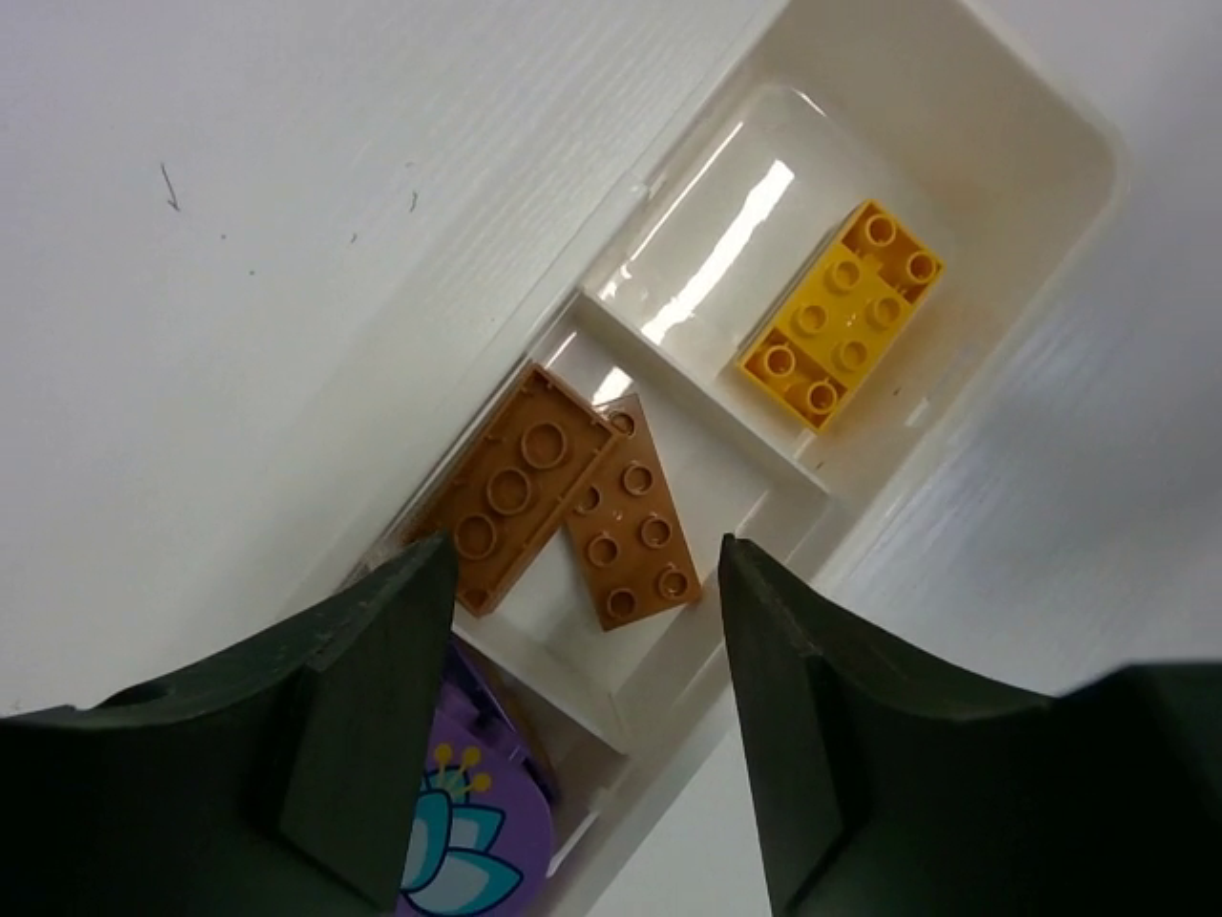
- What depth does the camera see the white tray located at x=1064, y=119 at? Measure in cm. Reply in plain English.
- From the viewpoint of this photo, the white tray located at x=1064, y=119 is 18.2 centimetres away.
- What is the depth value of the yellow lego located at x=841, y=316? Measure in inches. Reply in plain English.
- From where the picture was taken, the yellow lego located at x=841, y=316 is about 8.4 inches away.
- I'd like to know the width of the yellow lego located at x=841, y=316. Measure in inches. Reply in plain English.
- The yellow lego located at x=841, y=316 has a width of 1.3 inches.
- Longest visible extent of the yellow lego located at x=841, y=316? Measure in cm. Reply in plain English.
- In real life, the yellow lego located at x=841, y=316 is about 6.0 centimetres long.
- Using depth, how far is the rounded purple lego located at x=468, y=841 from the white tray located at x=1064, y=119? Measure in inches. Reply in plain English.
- The rounded purple lego located at x=468, y=841 and the white tray located at x=1064, y=119 sit about 8.8 inches from each other.
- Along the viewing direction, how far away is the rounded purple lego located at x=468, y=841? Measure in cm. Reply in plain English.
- The rounded purple lego located at x=468, y=841 appears at a camera distance of 16.7 centimetres.
